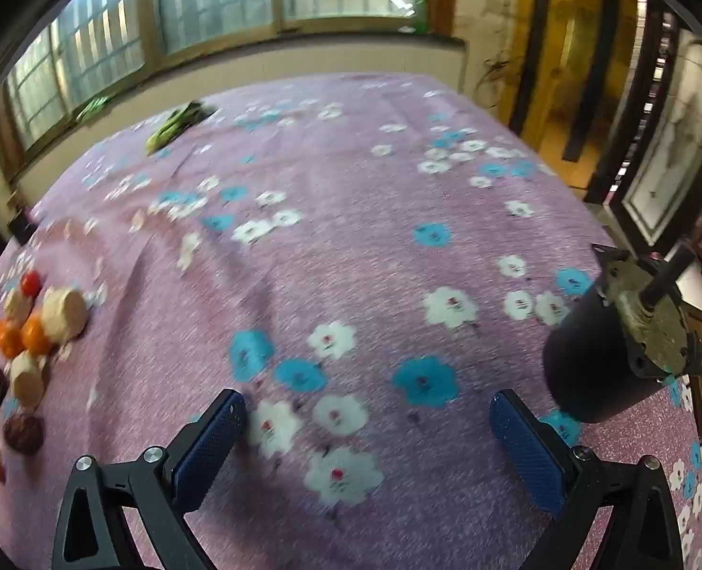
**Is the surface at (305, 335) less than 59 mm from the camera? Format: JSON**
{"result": false}

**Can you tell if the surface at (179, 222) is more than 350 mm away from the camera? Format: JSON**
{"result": false}

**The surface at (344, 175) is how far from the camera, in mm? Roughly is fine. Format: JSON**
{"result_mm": 213}

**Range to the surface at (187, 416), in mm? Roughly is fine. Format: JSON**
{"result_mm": 108}

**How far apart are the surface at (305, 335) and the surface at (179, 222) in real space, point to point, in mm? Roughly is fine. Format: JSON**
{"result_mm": 124}

